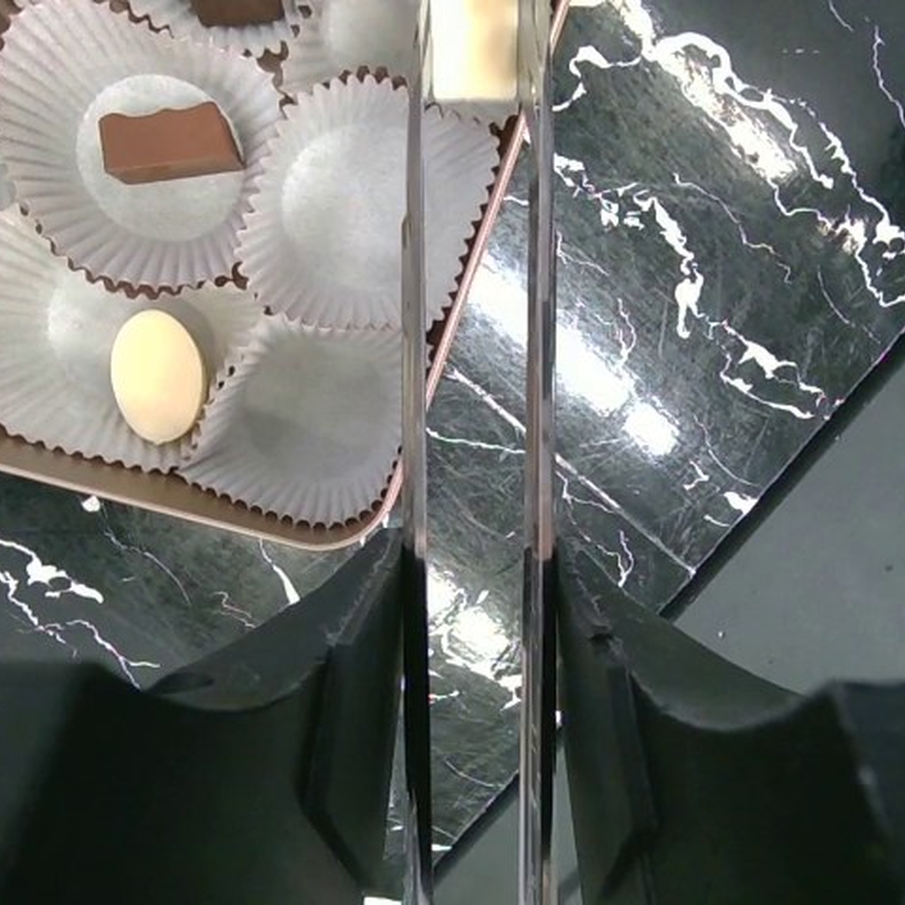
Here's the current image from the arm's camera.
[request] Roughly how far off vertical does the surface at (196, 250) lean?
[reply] 32 deg
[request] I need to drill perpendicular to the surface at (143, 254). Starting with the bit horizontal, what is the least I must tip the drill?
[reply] 29 deg
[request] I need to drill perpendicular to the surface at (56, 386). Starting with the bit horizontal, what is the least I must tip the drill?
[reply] 44 deg
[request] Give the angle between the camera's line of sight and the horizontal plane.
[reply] 75 deg
